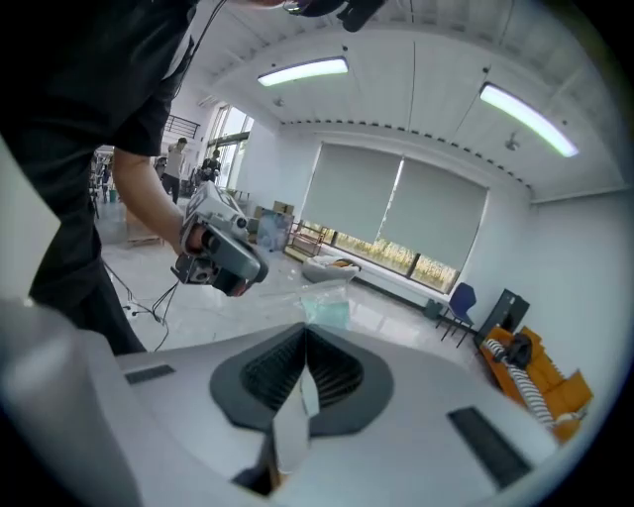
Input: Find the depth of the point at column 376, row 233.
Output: Around 280.5 centimeters.
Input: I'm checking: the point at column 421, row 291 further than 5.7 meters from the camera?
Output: no
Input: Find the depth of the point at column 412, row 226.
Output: Looks like 247.2 centimeters.
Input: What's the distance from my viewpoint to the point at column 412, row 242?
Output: 251.7 centimeters from the camera.
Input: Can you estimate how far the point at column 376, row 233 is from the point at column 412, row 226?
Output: roughly 69.6 centimeters
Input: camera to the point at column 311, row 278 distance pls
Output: 242.1 centimeters.
